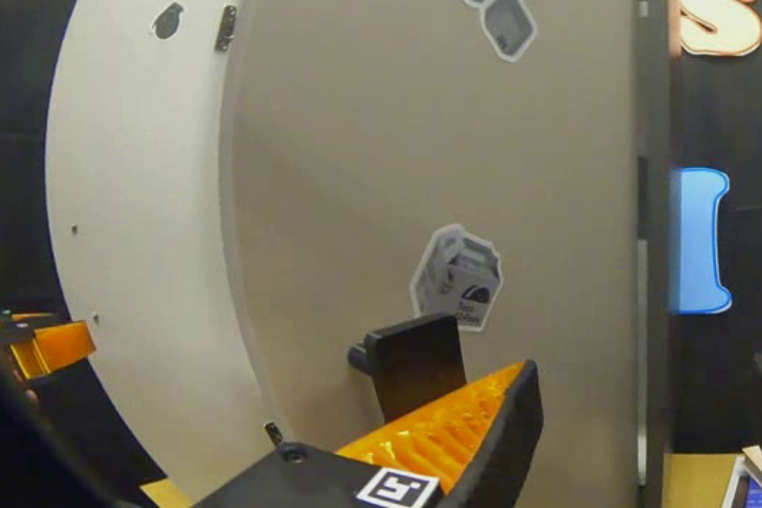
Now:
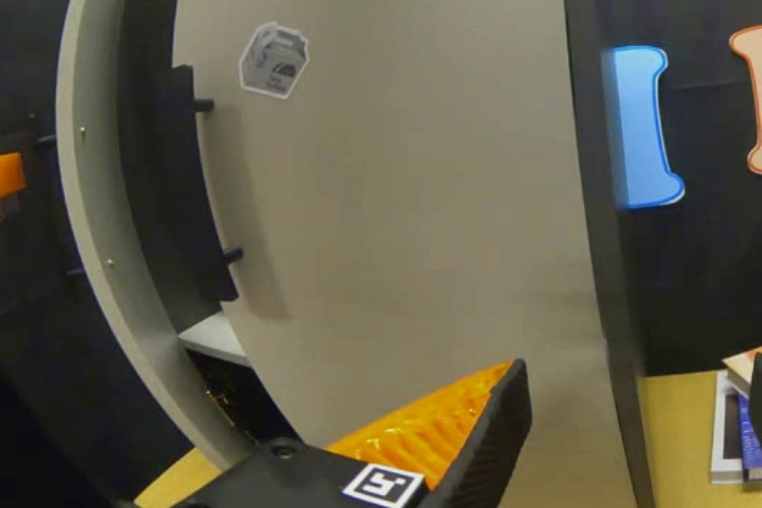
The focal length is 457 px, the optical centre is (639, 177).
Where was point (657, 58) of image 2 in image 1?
[720, 181]
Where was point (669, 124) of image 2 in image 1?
[724, 242]
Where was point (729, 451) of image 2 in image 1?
out of view
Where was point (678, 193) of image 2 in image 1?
[725, 304]
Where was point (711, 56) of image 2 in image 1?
out of view
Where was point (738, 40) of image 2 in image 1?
out of view
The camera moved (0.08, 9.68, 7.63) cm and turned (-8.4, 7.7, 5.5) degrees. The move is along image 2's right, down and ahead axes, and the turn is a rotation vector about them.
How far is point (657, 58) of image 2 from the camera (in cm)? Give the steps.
Same point in image 1: (720, 181)
Lens distortion: too large to triangulate
Depth ≈ 67.6 cm
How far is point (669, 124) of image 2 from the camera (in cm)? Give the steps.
Same point in image 1: (724, 242)
Lens distortion: too large to triangulate
Depth ≈ 72.8 cm
